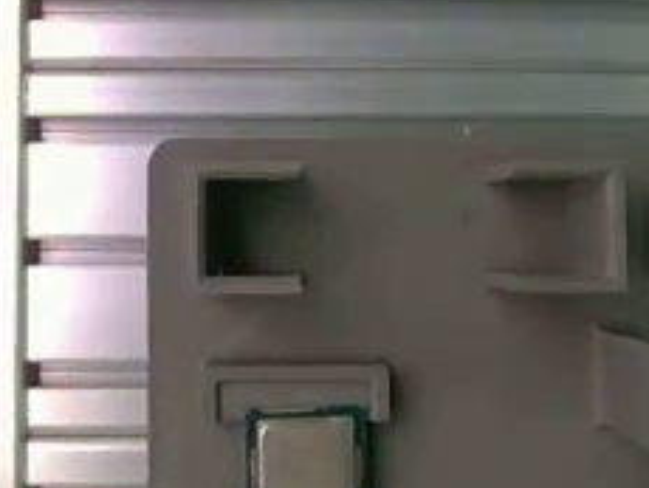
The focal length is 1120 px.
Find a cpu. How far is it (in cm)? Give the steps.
Pixel: (303, 464)
Opposite edges: (246, 465), (371, 465)
Span in pixels = 371 - 246 = 125 px
Physical span ~ 3.8 cm
Distance from the camera = focal length * physical span / span in pixels = 1120 * 3.8 / 125 = 34.0 cm
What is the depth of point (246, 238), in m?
0.357
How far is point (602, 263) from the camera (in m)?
0.326
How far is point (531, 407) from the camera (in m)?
0.357
